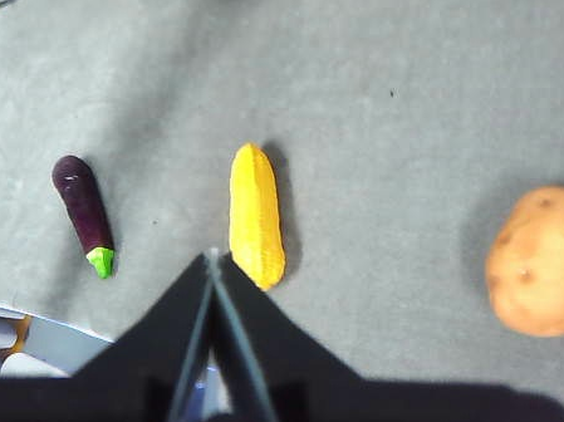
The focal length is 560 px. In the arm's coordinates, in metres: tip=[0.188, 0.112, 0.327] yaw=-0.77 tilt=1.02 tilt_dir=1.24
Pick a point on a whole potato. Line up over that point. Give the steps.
Whole potato: pixel (548, 261)
Where the gripper would land: (499, 401)
Gap right in the image ≈ 0.052 m
Gap up in the image ≈ 0.067 m
Image right, in the arm's axes = (cos(yaw), sin(yaw)) = (cos(-0.77), sin(-0.77)) = (0.718, -0.696)
Image up, in the arm's axes = (-sin(yaw), cos(yaw)) = (0.696, 0.718)
Move = gap right · image right + gap up · image up = 0.052 · (0.718, -0.696) + 0.067 · (0.696, 0.718) = (0.084, 0.012) m
Target = tip + move = (0.188, 0.112) + (0.084, 0.012) = (0.272, 0.124) m
Length of the move = √(0.084² + 0.012²) = 0.085 m
Lined up already (within 0.02 m)? 0.085 ≥ 0.02, so no
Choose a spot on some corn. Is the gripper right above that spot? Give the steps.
Corn: pixel (258, 215)
Where the gripper would land: (499, 401)
Gap right in the image ≈ -0.151 m
Gap up in the image ≈ 0.150 m
Image right, in the arm's axes = (cos(yaw), sin(yaw)) = (cos(-0.77), sin(-0.77)) = (0.718, -0.696)
Image up, in the arm's axes = (-sin(yaw), cos(yaw)) = (0.696, 0.718)
Move = gap right · image right + gap up · image up = -0.151 · (0.718, -0.696) + 0.150 · (0.696, 0.718) = (-0.004, 0.213) m
Target = tip + move = (0.188, 0.112) + (-0.004, 0.213) = (0.184, 0.325) m
Length of the move = √((-0.004)² + 0.213²) = 0.213 m
Lined up (within 0.02 m)? 0.213 ≥ 0.02, so no
